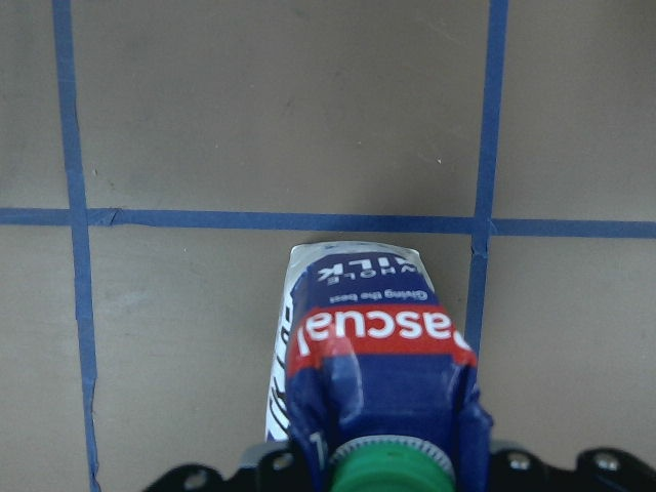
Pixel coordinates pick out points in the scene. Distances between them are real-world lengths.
Between the point at (215, 401) and the point at (191, 315), the distance is 5.8 centimetres.
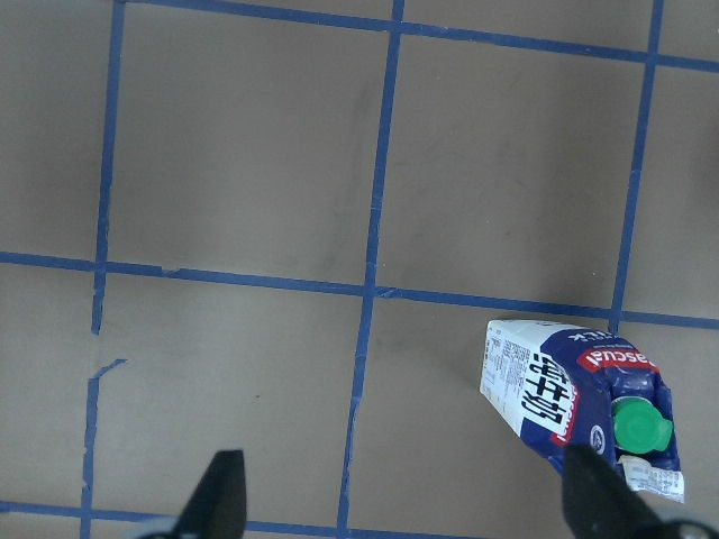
Between the point at (374, 305) and the point at (76, 340), the distance is 27.5 centimetres.
